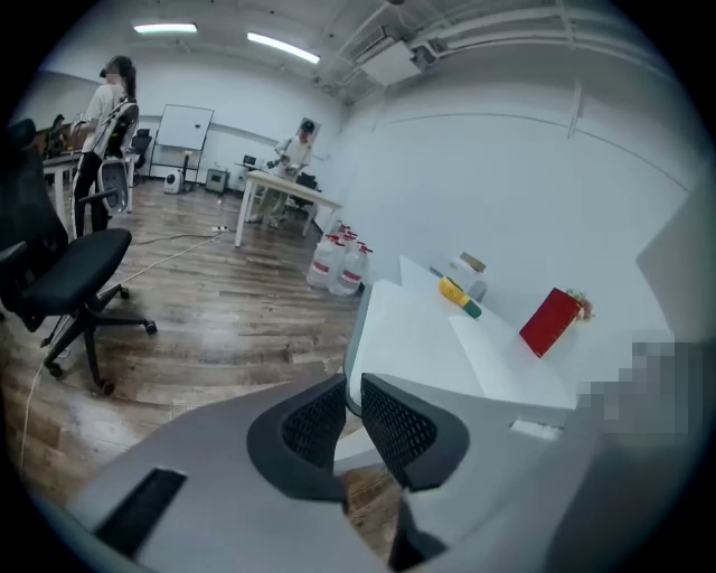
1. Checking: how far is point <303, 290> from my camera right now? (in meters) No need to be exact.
It's roughly 1.5 m from the lens.
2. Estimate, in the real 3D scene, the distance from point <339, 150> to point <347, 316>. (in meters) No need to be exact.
I get 3.6 m.
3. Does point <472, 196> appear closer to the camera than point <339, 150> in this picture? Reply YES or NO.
YES
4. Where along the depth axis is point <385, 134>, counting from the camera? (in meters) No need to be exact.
Estimated at 1.9 m.
